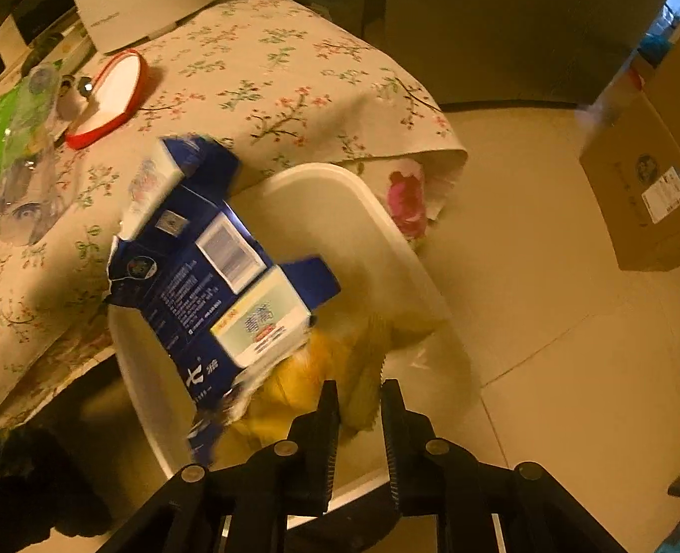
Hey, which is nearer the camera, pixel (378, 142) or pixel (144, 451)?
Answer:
Pixel (378, 142)
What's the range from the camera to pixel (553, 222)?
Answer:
52.2 cm
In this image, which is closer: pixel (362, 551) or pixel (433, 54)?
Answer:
Pixel (362, 551)
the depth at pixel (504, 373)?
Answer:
42.8 cm
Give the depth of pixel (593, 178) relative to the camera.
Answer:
55.4 cm
